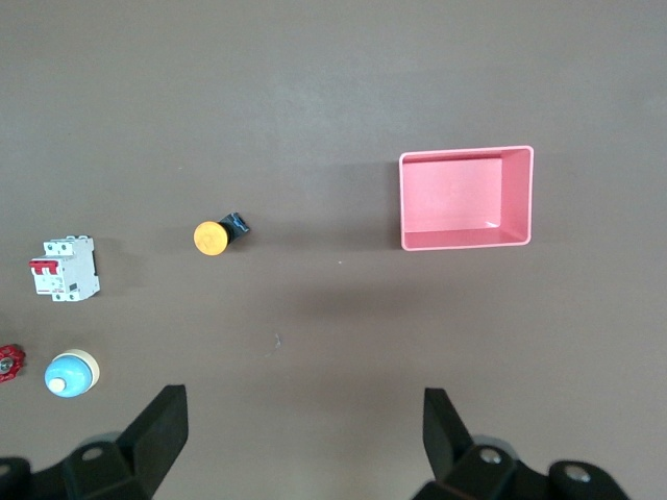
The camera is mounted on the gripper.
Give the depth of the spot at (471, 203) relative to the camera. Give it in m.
0.510m
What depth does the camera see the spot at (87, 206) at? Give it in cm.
52.5cm
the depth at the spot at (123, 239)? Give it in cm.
53.3cm
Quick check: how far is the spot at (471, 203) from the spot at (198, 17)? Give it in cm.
40.1cm
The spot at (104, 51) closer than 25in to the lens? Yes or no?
yes
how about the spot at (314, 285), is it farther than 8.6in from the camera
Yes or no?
yes
